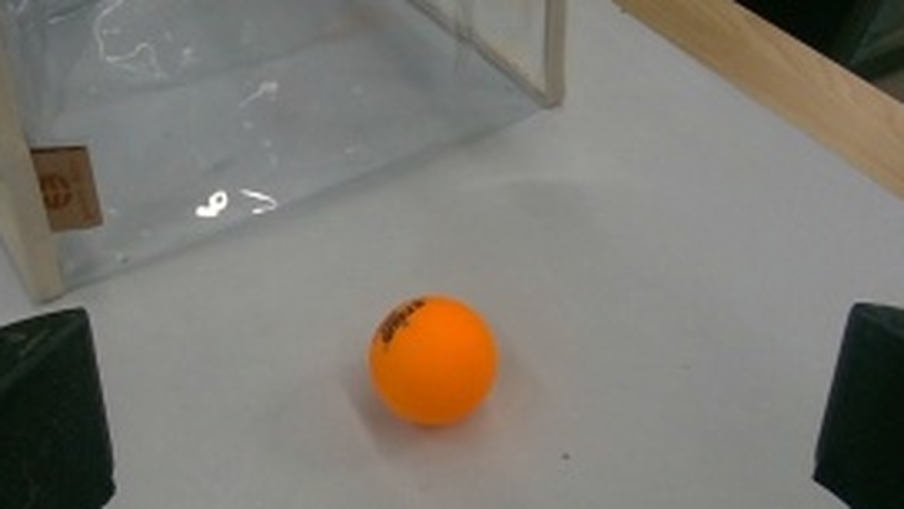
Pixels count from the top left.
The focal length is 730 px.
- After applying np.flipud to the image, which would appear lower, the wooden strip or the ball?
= the wooden strip
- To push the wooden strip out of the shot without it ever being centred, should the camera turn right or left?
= left
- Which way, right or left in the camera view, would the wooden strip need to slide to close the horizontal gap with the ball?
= left
